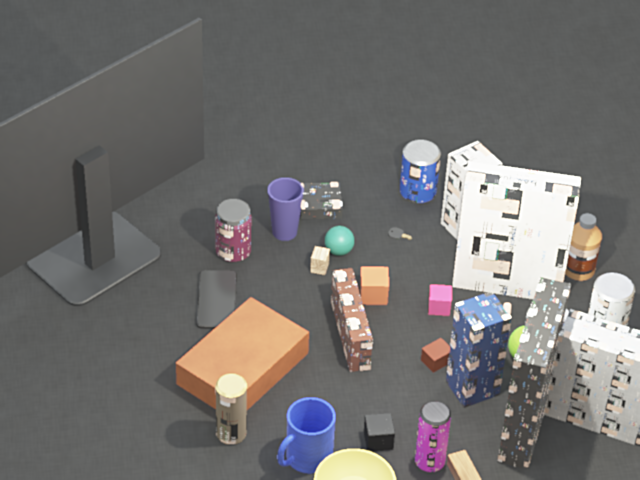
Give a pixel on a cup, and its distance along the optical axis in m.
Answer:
(285, 207), 3.426 m

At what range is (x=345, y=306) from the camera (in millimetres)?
3266

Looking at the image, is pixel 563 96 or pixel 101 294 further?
pixel 563 96

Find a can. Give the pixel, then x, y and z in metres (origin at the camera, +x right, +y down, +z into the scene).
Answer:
(231, 408), at (-0.151, 0.288, 3.063)

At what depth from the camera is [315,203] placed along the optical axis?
3.539 metres

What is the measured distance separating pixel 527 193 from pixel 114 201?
78.0 cm

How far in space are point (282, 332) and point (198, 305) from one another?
0.656ft

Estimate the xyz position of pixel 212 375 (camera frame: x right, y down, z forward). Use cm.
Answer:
(-19.0, 24.0, 316.9)

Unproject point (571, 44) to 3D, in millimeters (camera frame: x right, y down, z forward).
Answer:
(558, -434, 3972)

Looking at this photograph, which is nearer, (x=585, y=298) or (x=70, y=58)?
(x=585, y=298)

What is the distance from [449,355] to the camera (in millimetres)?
3202

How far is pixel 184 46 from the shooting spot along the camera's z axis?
3285 mm

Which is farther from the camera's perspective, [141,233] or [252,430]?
[141,233]

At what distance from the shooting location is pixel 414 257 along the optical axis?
11.417 feet

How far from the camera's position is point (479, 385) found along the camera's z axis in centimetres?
318.5

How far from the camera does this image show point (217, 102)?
12.441 ft

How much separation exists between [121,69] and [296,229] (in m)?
0.517

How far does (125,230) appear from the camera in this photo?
11.461 feet

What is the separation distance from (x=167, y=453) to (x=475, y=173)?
748mm
